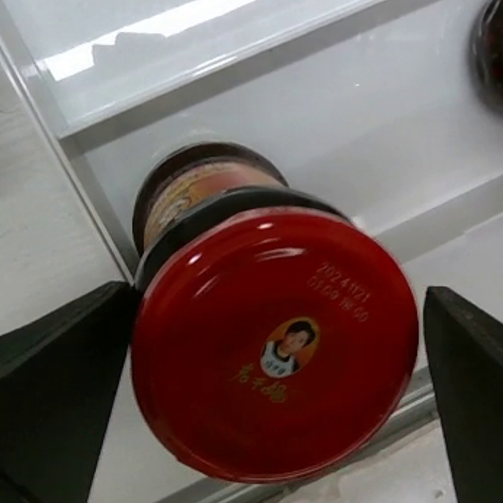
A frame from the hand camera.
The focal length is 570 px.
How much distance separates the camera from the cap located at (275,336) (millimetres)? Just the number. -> 122
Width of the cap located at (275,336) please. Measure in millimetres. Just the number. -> 62
